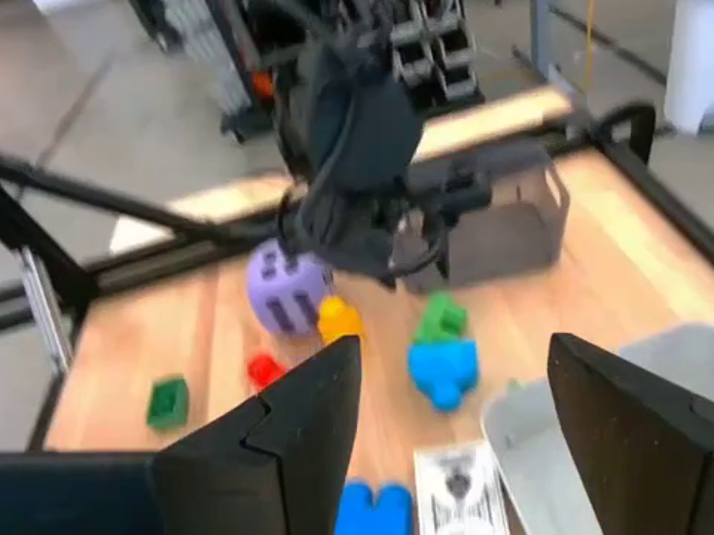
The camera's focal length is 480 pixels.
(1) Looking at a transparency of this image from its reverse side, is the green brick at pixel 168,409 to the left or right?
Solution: right
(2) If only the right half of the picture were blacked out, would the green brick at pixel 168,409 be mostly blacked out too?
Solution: no
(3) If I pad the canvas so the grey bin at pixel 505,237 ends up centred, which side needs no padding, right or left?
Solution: left
